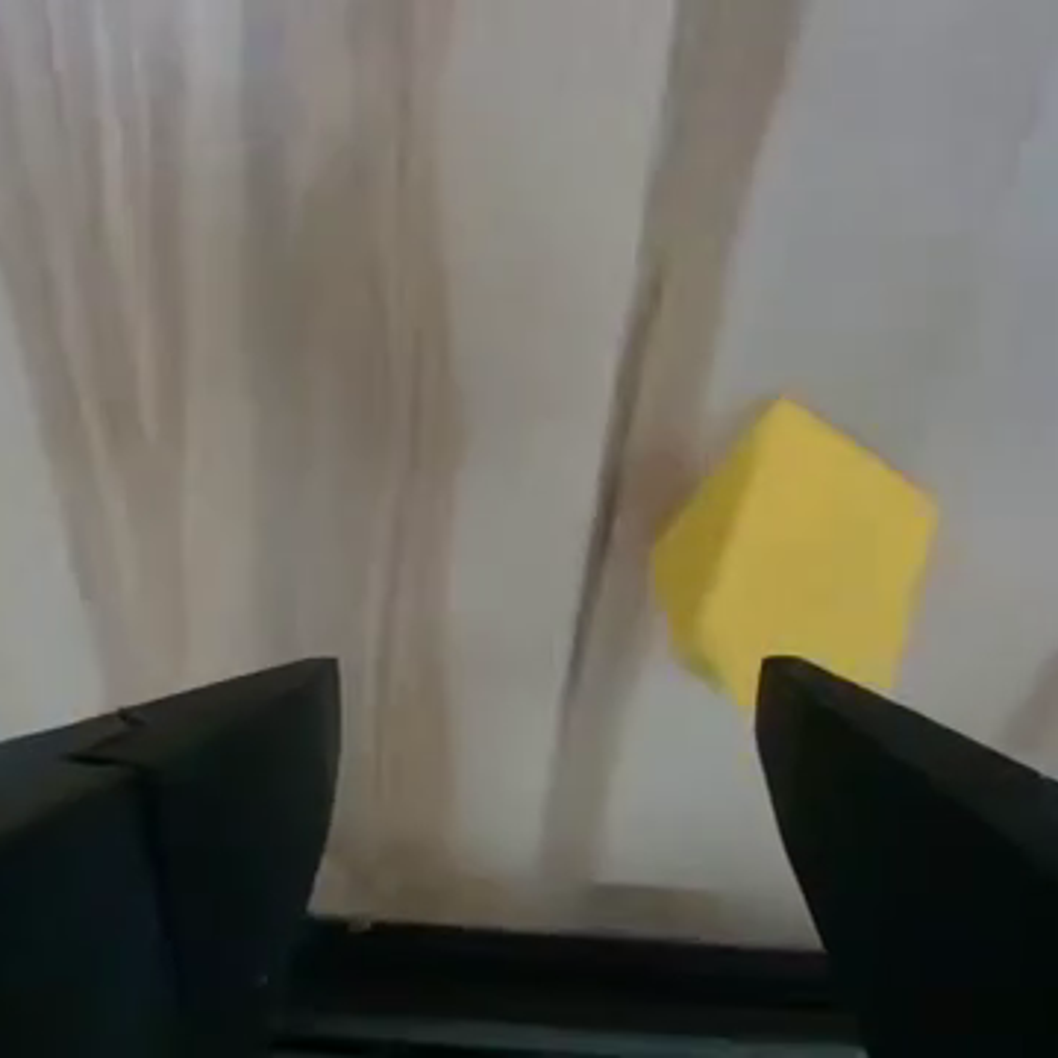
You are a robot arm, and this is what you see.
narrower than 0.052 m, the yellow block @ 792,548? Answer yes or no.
Yes

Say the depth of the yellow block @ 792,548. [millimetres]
130

